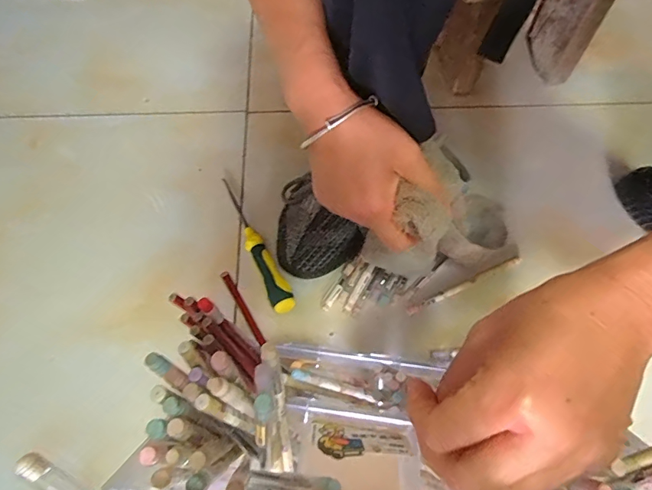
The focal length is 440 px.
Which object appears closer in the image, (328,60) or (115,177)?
(328,60)

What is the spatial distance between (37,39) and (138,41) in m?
0.17

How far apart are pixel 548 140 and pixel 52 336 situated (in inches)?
27.52

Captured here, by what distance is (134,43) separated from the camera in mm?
772

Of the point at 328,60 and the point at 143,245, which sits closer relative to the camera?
the point at 328,60

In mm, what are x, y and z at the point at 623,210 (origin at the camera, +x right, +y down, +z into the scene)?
(375, -44, 549)

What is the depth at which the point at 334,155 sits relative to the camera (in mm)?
311

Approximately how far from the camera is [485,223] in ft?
1.76

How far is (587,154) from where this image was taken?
0.60m

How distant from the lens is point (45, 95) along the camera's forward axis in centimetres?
72.9

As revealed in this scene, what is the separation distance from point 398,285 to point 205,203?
0.874ft

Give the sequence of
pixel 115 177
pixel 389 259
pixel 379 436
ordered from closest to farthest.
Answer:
pixel 379 436
pixel 389 259
pixel 115 177

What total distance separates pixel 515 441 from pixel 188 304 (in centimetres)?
21.5

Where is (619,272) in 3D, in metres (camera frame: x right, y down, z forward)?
(0.134, 0.013, 0.199)

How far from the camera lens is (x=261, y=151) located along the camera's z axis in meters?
0.60

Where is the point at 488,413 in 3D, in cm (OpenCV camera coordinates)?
(6.8, 7.1, 18.3)

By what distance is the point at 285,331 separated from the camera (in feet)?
1.61

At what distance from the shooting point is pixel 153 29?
783mm

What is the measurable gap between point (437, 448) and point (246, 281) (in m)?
0.35

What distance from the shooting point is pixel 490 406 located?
183 millimetres

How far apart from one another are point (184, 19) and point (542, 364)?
32.34 inches

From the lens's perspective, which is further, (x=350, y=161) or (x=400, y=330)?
(x=400, y=330)

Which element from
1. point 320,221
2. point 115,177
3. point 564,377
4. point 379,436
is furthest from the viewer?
point 115,177
